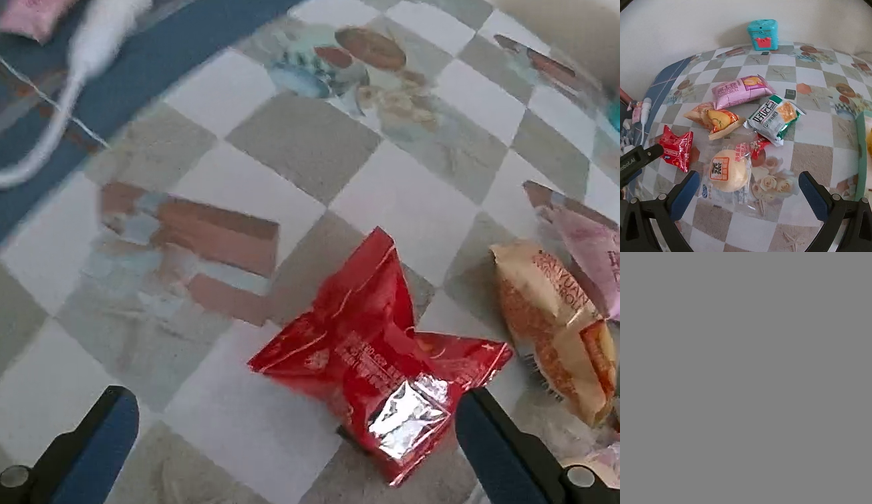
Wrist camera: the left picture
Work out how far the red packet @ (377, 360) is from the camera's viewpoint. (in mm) Around 131 millimeters.
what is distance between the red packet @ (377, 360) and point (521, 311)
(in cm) Around 8.2 centimeters.
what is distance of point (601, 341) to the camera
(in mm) Around 146 millimeters.
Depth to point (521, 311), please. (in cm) Around 16.7 centimeters.
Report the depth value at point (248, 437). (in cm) Around 15.0 centimeters.
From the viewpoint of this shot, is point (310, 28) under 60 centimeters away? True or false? True.
